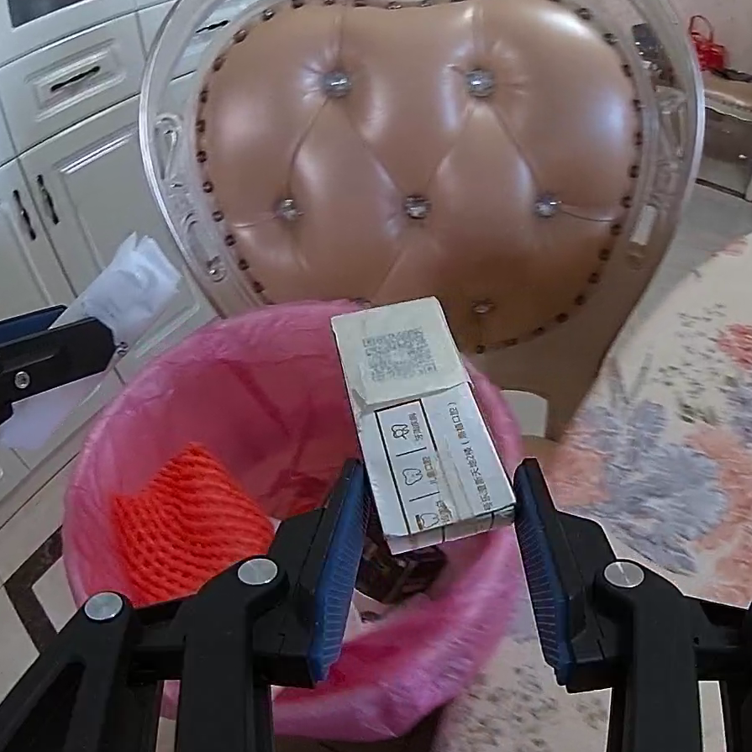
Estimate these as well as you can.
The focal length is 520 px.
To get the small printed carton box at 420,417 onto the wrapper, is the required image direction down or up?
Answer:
up
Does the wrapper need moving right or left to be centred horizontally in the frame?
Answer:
right
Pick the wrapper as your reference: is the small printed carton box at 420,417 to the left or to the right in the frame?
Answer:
right
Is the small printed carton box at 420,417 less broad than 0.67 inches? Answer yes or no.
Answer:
no
